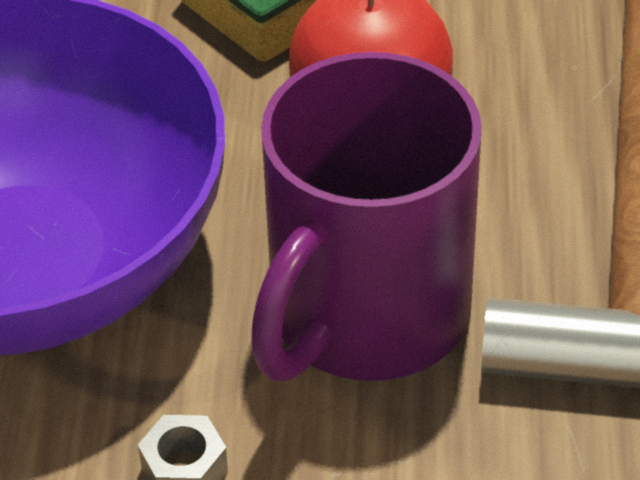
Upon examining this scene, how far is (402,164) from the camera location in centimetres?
69.7

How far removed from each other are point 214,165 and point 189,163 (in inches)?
1.83

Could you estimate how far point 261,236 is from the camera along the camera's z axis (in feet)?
2.390

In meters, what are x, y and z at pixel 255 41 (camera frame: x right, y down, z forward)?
(-0.026, -0.081, 0.785)

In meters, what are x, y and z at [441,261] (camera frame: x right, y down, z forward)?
(0.041, 0.007, 0.646)

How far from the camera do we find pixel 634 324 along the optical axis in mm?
661

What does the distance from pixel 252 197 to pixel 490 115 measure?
0.103 metres

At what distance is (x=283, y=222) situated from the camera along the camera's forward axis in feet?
2.108

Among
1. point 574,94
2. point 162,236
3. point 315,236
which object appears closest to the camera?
point 315,236

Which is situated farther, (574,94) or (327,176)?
(574,94)

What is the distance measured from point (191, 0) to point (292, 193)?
0.207 metres

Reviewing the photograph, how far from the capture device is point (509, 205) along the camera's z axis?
2.416ft

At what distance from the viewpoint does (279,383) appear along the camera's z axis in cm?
68.1

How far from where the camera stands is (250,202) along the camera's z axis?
2.429 feet

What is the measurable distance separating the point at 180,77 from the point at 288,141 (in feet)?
0.226

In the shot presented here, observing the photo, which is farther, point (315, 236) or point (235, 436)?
point (235, 436)

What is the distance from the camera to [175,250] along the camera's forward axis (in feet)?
2.145
